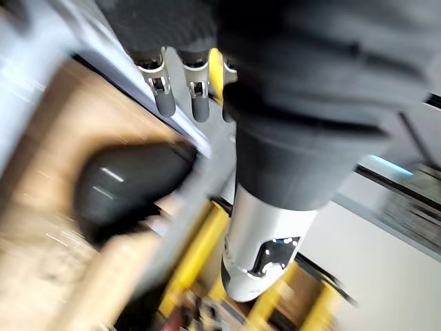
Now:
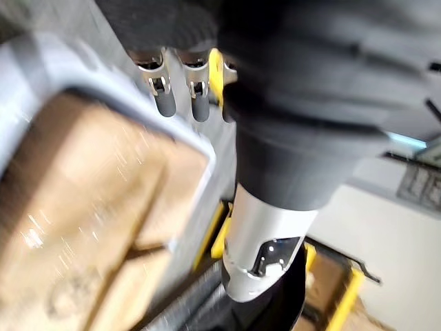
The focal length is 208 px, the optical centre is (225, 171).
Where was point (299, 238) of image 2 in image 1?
on the gripper
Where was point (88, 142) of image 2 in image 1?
[97, 124]
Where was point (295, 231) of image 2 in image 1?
on the gripper
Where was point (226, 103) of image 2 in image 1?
on the gripper
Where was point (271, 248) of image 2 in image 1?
on the gripper
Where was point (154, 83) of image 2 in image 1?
on the gripper
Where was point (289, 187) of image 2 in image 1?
on the gripper
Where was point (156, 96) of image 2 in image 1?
on the gripper
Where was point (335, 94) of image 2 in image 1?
on the gripper
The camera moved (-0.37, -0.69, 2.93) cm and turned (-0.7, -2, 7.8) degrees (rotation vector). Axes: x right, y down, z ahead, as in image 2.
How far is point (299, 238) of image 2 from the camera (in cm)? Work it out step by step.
In image 1: it moves with the camera, so can't triangulate
Depth by eye ≈ 10.4 cm
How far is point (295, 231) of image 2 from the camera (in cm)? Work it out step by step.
In image 1: it moves with the camera, so can't triangulate
Depth by eye ≈ 9.6 cm
